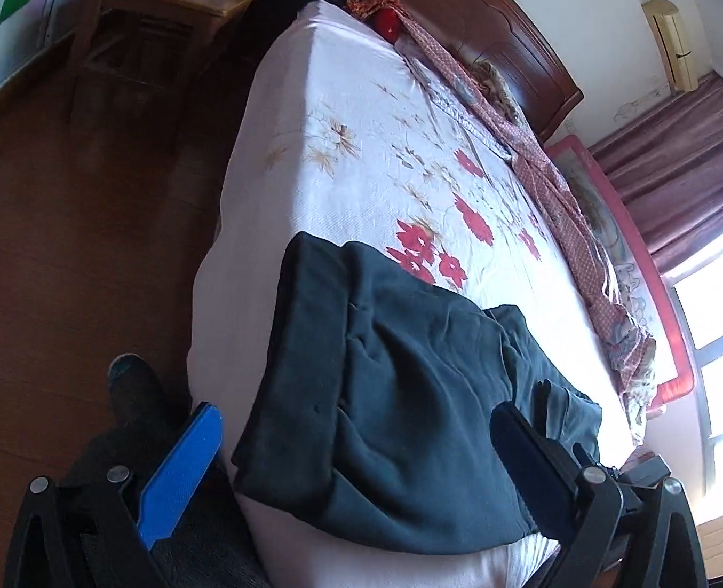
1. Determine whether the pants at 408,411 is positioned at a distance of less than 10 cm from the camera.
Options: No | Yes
No
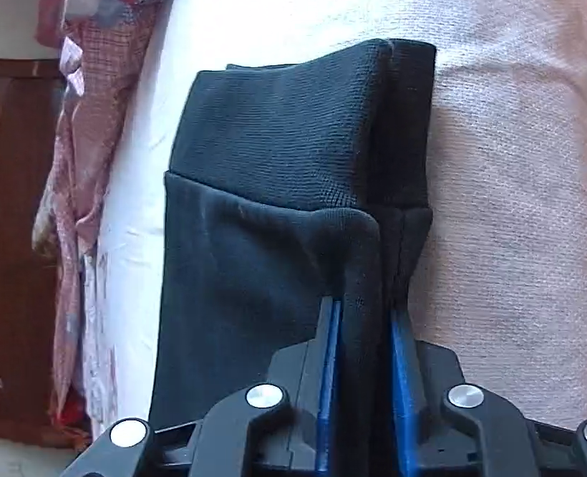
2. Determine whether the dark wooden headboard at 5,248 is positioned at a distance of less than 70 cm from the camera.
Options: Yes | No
No
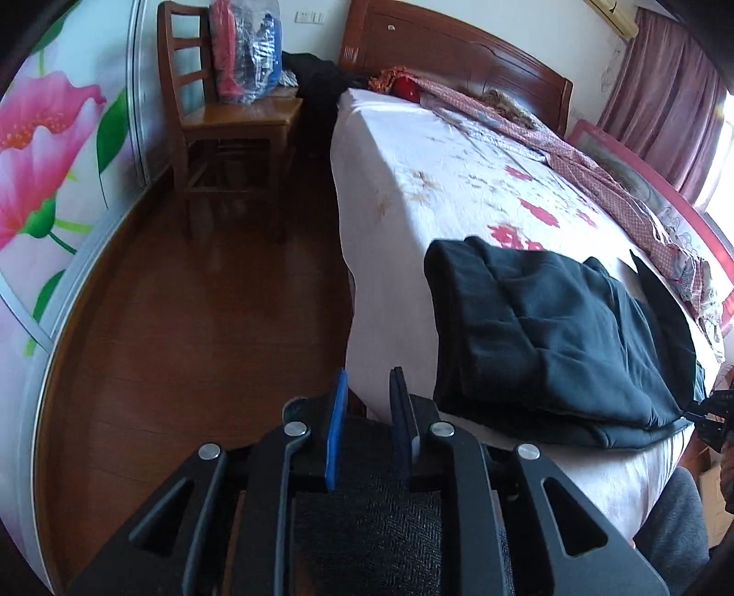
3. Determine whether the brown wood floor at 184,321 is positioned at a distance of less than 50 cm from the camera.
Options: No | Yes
No
